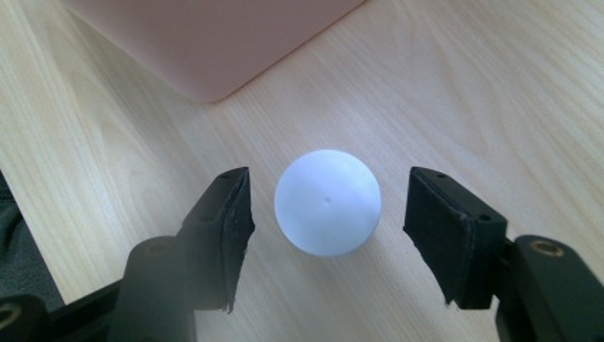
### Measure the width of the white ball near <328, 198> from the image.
3.9 centimetres

